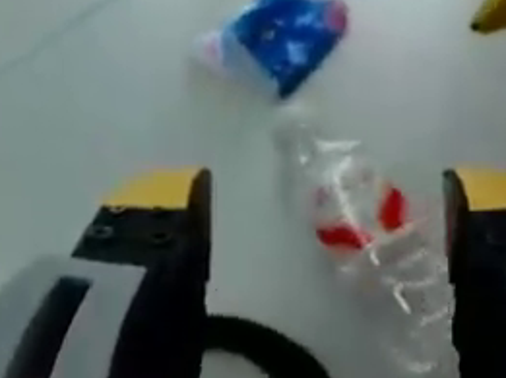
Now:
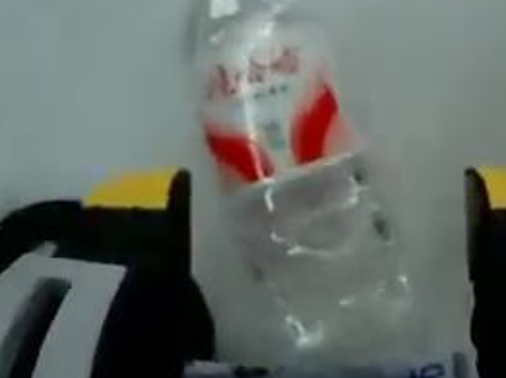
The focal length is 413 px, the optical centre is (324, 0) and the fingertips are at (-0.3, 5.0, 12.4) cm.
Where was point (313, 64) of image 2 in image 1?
[381, 175]
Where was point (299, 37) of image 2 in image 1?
[371, 161]
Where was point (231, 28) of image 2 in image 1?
[318, 162]
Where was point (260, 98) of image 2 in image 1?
[353, 198]
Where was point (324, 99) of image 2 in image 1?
[393, 193]
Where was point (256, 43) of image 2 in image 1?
[343, 167]
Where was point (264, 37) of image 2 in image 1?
[347, 163]
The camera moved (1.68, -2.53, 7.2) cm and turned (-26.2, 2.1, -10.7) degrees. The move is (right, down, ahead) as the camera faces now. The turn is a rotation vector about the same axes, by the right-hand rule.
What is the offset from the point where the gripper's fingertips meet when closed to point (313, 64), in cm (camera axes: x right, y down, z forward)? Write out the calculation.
Same point in image 1: (381, 175)
Lens distortion: too large to triangulate
Depth by eye ~ 14.0 cm
Right of the camera = (x - centre x) * depth / focal length = (313 - 324) * 14.0 / 413 = -0.4 cm
Down from the camera = (y - centre y) * depth / focal length = (64 - 0) * 14.0 / 413 = 2.2 cm
From the fingertips = (right, down, depth) - fingertips = (-0.4, 2.2, 14.0) - (-0.3, 5.0, 12.4) = (-0.1, -2.8, 1.6) cm
Between the fingers? no
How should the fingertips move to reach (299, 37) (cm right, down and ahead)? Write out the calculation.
Same point in image 1: (371, 161)
Lens distortion: too large to triangulate
Depth by eye ~ 14.5 cm
Right of the camera = (x - centre x) * depth / focal length = (299 - 324) * 14.5 / 413 = -0.9 cm
Down from the camera = (y - centre y) * depth / focal length = (37 - 0) * 14.5 / 413 = 1.3 cm
From the fingertips = (right, down, depth) - fingertips = (-0.9, 1.3, 14.5) - (-0.3, 5.0, 12.4) = (-0.6, -3.7, 2.1) cm
Between the fingers? no
